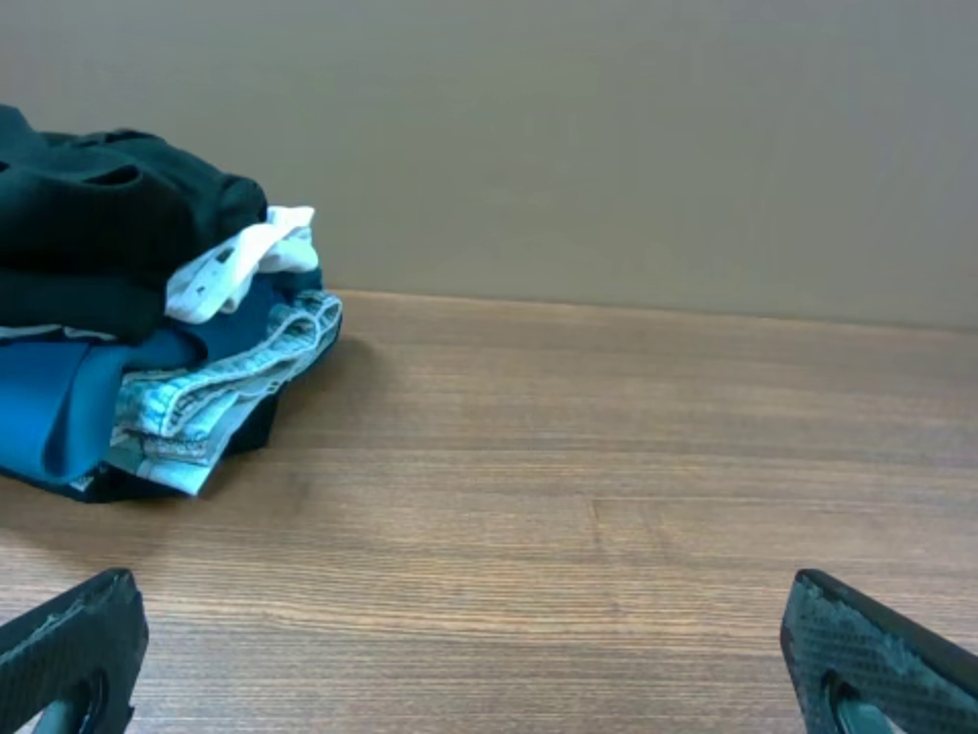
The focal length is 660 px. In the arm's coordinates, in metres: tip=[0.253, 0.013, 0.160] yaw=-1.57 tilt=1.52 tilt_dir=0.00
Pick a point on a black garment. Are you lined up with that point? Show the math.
Black garment: pixel (9, 206)
Spot straight below the gripper: below the image
Error right in the image ≈ -0.182 m
Error up in the image ≈ 0.189 m
Image right, in the arm's axes = (cos(yaw), sin(yaw)) = (cos(-1.57), sin(-1.57)) = (0.001, -1.000)
Image up, in the arm's axes = (-sin(yaw), cos(yaw)) = (1.000, 0.001)
Move = error right · image right + error up · image up = -0.182 · (0.001, -1.000) + 0.189 · (1.000, 0.001) = (0.189, 0.182) m
Goal = tip + move = (0.253, 0.013) + (0.189, 0.182) = (0.442, 0.195) m
Length of the move = √(0.189² + 0.182²) = 0.262 m
Lined up (within 0.02 m)? 0.262 ≥ 0.02, so no
